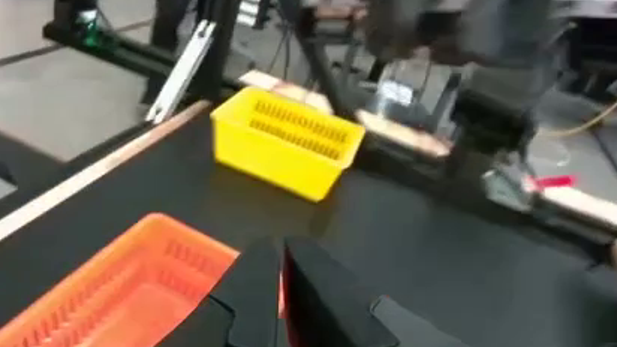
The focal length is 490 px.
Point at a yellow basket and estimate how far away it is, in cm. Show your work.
Position in the image: (261, 135)
Opposite edges: (212, 112), (346, 167)
Apparent size = √((346 − 212)² + (167 − 112)²) = 145 px
Actual size ≈ 15.2 cm
Depth = focal length × actual size ÷ apparent size = 490 × 15.2 ÷ 145 = 51.4 cm
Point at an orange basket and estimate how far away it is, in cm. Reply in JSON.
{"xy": [120, 302], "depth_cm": 33.2}
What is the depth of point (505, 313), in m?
0.432
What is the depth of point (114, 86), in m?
2.498
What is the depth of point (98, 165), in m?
0.487
